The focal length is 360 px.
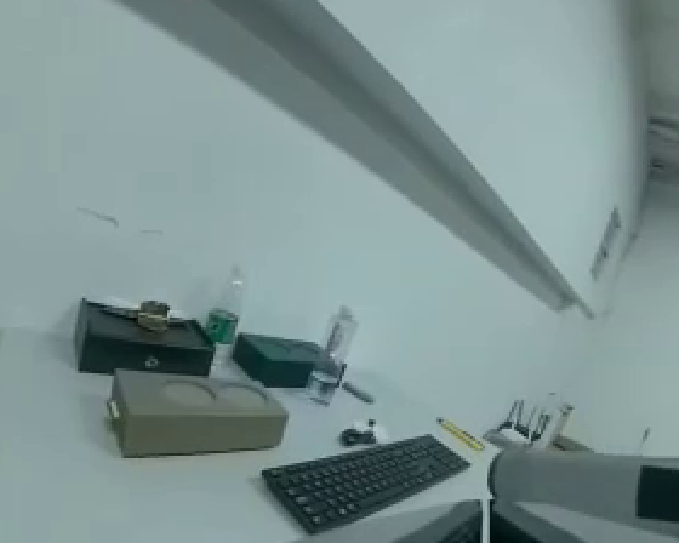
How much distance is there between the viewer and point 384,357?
4.221 ft

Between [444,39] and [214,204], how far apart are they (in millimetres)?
648

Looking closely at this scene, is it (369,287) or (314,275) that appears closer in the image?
(314,275)

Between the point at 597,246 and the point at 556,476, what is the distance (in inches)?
100.29

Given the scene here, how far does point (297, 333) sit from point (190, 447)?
555 millimetres

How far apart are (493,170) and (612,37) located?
1191mm

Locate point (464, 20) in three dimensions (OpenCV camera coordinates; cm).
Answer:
(26.5, -65.7, 83.2)

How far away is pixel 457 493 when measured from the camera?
57.6cm

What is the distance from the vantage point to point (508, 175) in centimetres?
115.6

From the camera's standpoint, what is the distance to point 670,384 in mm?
2028

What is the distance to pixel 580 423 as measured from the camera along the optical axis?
249.9 cm

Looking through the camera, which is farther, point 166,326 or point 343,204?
point 343,204

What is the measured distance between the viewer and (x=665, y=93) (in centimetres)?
179.0

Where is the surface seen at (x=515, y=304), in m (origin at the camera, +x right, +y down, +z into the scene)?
(0.937, 0.166, 1.822)

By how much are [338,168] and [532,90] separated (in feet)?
2.440

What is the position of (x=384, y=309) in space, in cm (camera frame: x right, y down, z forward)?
(14.3, 12.3, 121.6)

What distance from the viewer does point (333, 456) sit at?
0.564 meters

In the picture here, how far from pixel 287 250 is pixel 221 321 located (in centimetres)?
24.0

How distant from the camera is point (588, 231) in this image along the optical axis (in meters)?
1.853

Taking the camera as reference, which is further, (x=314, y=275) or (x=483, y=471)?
(x=314, y=275)

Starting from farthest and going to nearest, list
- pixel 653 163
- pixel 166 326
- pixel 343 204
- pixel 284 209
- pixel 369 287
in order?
pixel 653 163, pixel 369 287, pixel 343 204, pixel 284 209, pixel 166 326

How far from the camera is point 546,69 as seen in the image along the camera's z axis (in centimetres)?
111.2

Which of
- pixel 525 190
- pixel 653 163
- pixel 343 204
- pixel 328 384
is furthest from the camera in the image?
pixel 653 163
